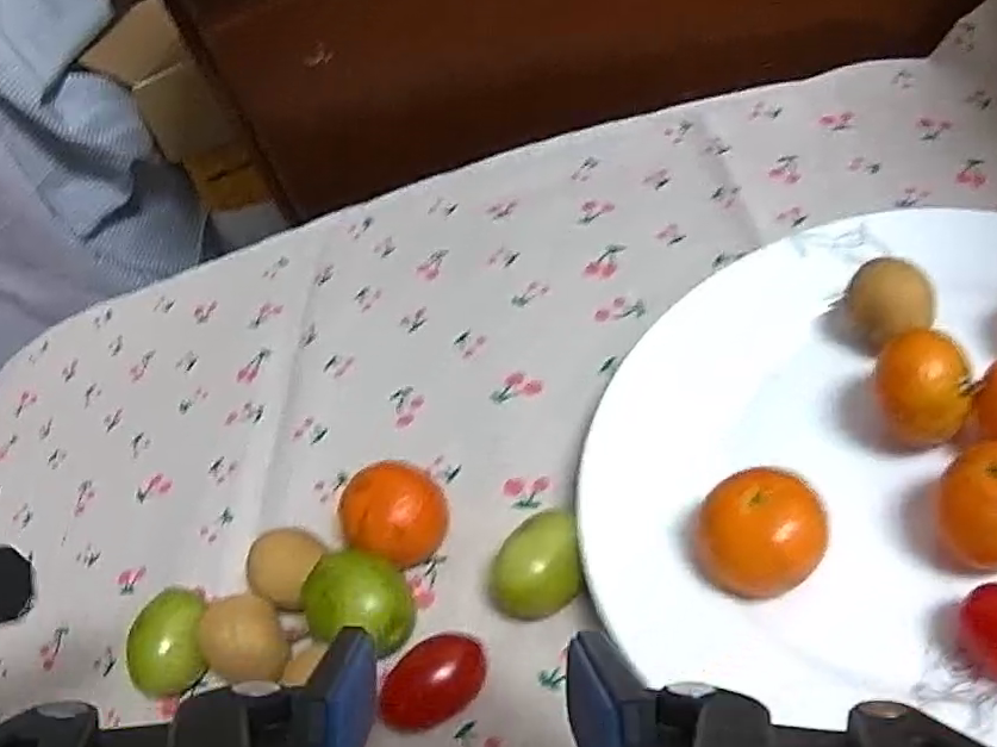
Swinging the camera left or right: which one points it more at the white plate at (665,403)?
right
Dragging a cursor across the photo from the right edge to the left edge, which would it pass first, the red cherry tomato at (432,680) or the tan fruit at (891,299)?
the tan fruit
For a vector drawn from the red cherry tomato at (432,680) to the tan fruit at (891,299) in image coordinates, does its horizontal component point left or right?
right
